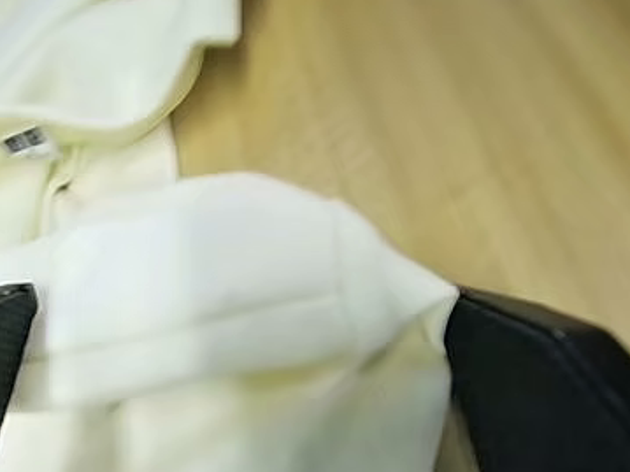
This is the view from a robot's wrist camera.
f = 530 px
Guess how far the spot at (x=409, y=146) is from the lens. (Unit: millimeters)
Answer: It's about 117 millimeters away.
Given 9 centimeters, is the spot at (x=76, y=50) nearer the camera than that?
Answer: Nope
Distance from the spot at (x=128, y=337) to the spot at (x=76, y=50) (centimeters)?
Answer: About 10.4 centimeters apart.
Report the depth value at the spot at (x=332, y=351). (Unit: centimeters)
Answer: The spot at (x=332, y=351) sits about 9.3 centimeters away.
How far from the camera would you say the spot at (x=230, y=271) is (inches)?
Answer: Roughly 3.8 inches from the viewpoint.
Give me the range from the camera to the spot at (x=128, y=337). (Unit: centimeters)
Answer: The spot at (x=128, y=337) sits about 9.6 centimeters away.
